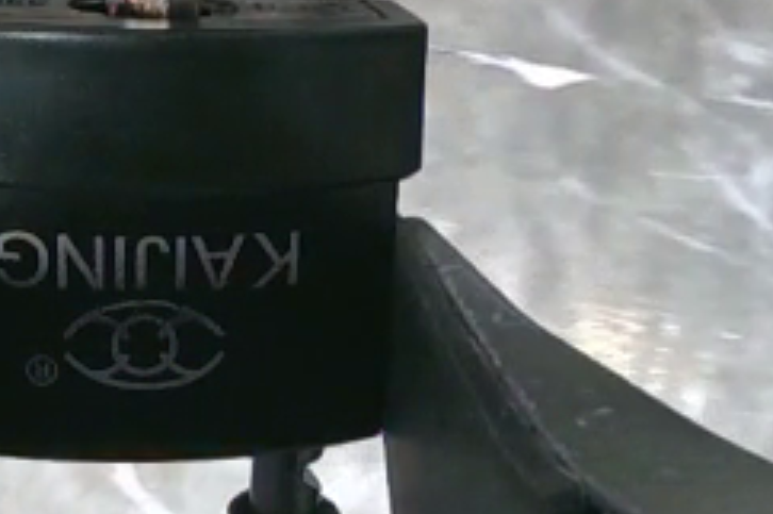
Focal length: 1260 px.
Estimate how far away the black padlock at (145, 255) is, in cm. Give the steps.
Physical span ≈ 4.6 cm
Edges: (141, 457), (151, 23)
Span in the image = sqrt((151 - 141)^2 + (457 - 23)^2) = 434 px
Distance from the camera = focal length * physical span / span in the image = 1260 * 4.6 / 434 = 13.4 cm
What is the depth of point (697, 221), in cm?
34.4
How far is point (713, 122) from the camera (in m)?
0.346
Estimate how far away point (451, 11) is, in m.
0.388
